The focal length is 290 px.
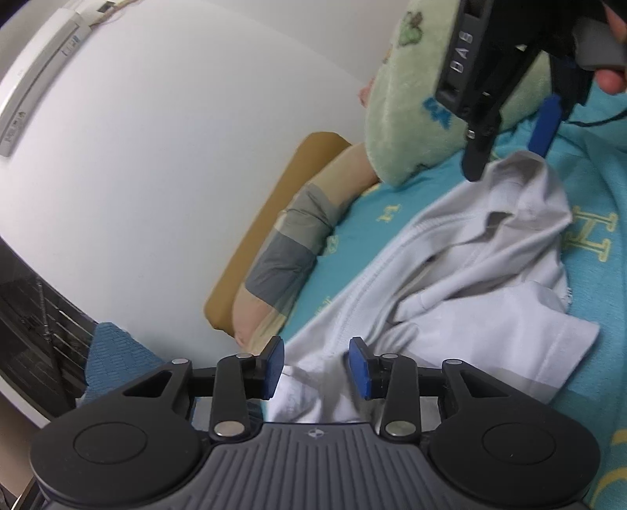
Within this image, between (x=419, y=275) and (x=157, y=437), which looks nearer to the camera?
(x=157, y=437)

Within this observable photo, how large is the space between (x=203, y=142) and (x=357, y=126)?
0.657m

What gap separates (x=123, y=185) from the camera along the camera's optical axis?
0.982 metres

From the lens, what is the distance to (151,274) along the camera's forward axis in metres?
1.055

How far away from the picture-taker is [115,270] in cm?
101.7

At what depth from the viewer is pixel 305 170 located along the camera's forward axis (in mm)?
1024

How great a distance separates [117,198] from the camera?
982 mm

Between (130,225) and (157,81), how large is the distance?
659 millimetres

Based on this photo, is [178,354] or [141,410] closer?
[141,410]

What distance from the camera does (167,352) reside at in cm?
110.1

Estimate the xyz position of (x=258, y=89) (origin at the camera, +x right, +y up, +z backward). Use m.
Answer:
(-0.246, 0.781, -1.049)

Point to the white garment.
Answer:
(451,275)

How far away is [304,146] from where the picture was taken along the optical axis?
1068 mm

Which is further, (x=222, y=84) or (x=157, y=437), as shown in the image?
(x=222, y=84)

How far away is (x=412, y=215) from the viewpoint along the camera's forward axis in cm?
42.7

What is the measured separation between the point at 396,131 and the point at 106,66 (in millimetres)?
1446

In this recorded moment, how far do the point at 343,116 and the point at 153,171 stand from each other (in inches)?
32.80

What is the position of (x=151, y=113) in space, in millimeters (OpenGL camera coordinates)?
(-702, 684, -963)
